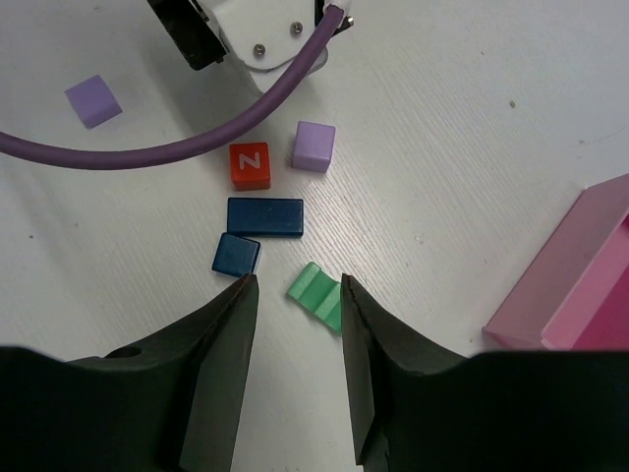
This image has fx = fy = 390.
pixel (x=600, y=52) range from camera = 365 mm.
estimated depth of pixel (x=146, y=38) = 328 mm.
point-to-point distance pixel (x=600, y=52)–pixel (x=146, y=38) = 421 mm.
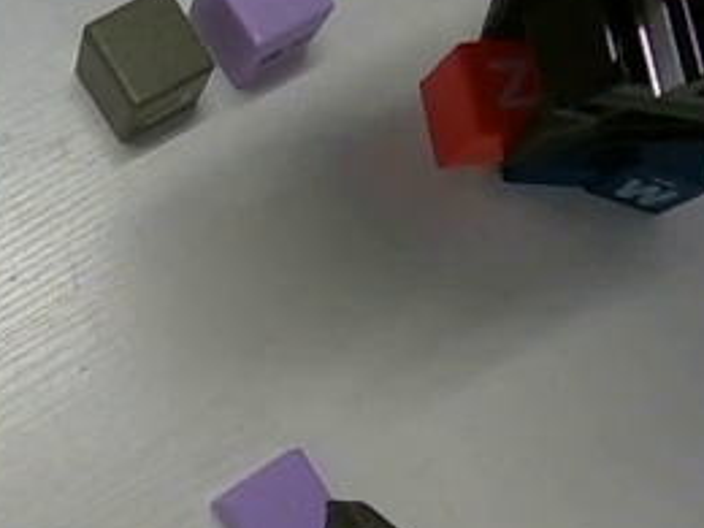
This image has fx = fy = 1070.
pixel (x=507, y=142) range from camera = 332 mm.
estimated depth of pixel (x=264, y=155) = 349 mm.
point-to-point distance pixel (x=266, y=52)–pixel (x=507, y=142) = 76 mm.
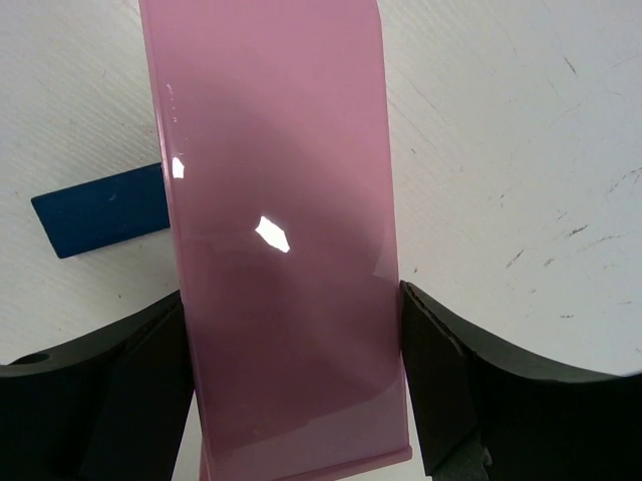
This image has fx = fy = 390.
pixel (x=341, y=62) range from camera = 116 mm.
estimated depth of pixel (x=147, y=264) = 201 mm.
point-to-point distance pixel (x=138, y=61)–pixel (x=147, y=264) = 96 mm.
